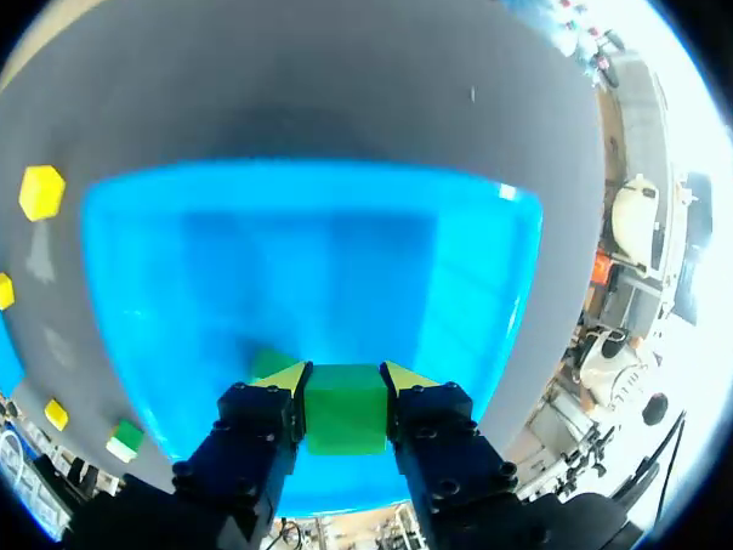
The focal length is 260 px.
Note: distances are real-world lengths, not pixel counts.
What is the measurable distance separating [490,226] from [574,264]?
200 millimetres

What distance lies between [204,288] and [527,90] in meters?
0.276

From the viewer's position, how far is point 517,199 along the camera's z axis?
78 millimetres

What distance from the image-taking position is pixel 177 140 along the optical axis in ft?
0.326

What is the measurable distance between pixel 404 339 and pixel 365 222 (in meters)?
0.082

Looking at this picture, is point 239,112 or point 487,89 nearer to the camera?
point 239,112

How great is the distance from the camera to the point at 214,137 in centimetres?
10.6

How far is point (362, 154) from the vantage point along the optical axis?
0.420 feet

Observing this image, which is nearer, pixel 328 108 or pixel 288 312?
pixel 328 108

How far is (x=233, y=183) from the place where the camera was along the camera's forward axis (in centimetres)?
6.1

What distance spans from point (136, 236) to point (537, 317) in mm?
311

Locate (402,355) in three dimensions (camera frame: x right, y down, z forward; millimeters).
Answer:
(25, 56, 172)

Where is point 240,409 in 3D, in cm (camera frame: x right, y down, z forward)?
(-3.9, 4.3, 6.6)

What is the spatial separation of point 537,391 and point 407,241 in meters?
0.307

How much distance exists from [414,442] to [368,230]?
0.107m

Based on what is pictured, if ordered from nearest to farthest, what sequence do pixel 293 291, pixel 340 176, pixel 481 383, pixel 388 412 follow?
pixel 340 176 < pixel 388 412 < pixel 481 383 < pixel 293 291

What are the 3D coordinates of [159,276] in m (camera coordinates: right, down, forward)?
(-0.107, 0.001, 0.101)

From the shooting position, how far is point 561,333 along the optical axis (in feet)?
0.786

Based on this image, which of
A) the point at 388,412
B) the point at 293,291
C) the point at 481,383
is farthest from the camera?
the point at 293,291

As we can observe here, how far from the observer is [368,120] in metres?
0.124

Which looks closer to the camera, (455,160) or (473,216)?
(473,216)

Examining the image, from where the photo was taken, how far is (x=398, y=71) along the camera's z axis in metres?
0.117

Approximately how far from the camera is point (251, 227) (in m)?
0.123
